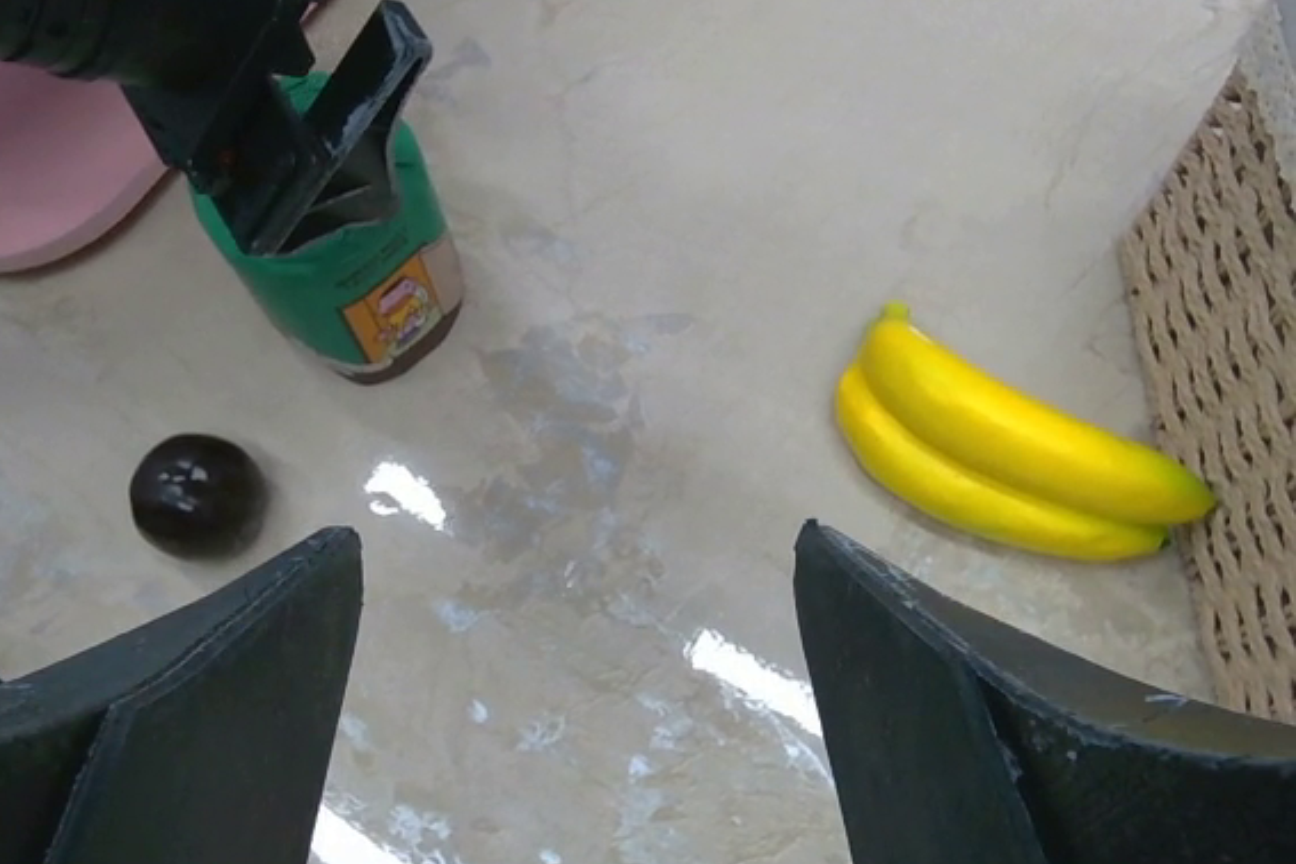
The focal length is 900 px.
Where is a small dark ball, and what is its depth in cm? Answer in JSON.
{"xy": [195, 492], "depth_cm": 42.2}
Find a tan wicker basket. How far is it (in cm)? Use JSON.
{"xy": [1208, 252], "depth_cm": 38.2}
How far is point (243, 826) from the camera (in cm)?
9.9
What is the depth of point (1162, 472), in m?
0.365
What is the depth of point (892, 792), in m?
0.102
